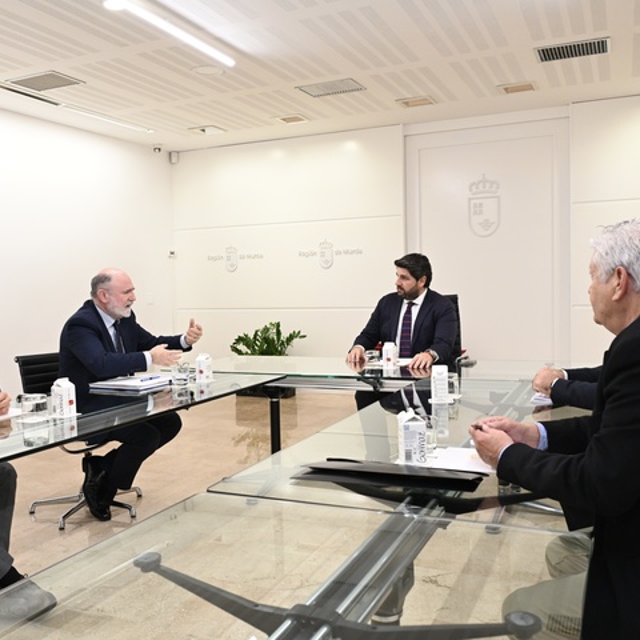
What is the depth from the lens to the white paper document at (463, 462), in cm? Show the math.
Edges: (425, 462), (494, 471)
Real size across the line of sight ≈ 18.2 cm
Size in the image = √((494 - 425)² + (471 - 462)²) = 70 px
Focal length ≈ 700 px
Distance = focal length · real size / size in the image = 700 · 18.2 / 70 = 182.0 cm
